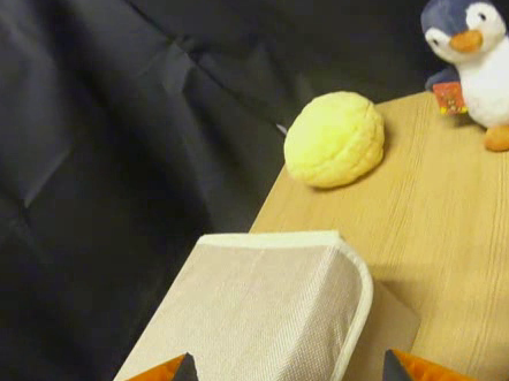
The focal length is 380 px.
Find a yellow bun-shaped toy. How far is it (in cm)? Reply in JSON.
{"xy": [334, 138], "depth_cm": 52.9}
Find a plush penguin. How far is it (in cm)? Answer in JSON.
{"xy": [494, 75], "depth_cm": 38.6}
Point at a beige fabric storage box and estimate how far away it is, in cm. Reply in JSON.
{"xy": [259, 317], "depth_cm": 26.8}
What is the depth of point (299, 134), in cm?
55.9
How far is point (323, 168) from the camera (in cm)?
55.4
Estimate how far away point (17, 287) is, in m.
0.652
